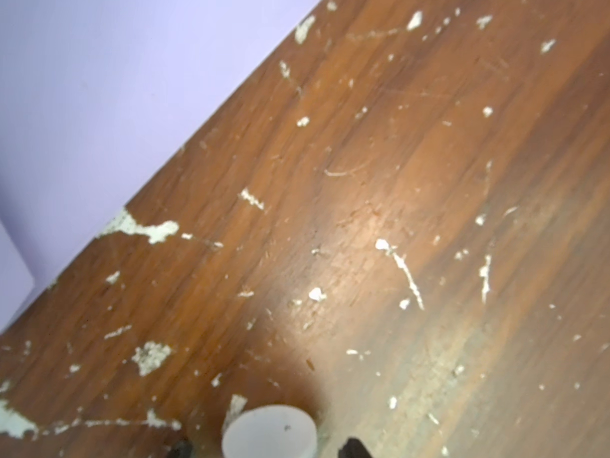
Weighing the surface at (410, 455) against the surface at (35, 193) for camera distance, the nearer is the surface at (35, 193).
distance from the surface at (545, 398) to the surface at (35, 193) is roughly 0.17 metres
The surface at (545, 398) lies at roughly 0.13 metres from the camera.
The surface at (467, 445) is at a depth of 0.12 metres.
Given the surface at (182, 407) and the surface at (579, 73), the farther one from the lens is the surface at (579, 73).
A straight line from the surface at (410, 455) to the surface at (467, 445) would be 0.02 metres long.
